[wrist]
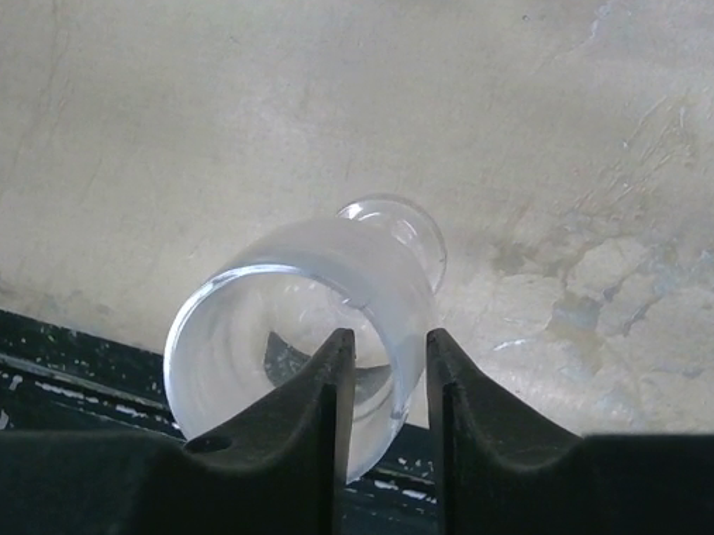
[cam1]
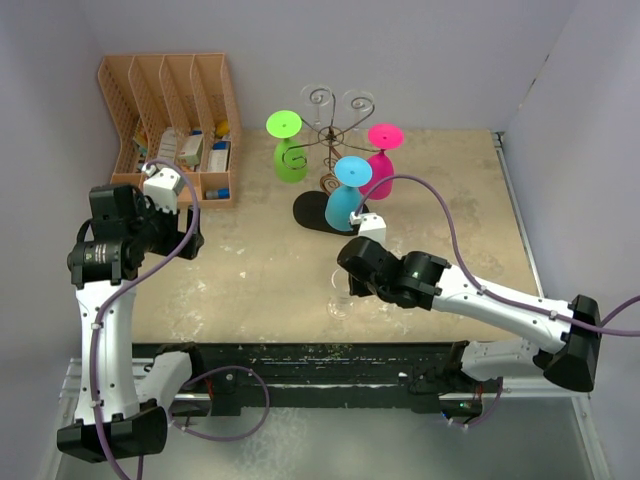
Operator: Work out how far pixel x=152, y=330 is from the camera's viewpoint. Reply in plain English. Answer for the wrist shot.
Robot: From the lens, pixel x=152, y=330 is about 33.8 cm away.
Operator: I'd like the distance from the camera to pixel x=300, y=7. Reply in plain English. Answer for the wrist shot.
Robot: The distance between the camera and pixel x=300, y=7 comes out to 29.1 cm.
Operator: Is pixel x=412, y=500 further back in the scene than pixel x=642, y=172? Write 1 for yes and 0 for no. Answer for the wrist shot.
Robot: 1
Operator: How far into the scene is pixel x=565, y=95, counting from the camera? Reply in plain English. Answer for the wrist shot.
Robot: The z-distance from the camera to pixel x=565, y=95 is 27.3 cm.
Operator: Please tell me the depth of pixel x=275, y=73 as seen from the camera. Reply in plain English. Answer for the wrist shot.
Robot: Pixel x=275, y=73 has a depth from the camera of 29.9 cm.
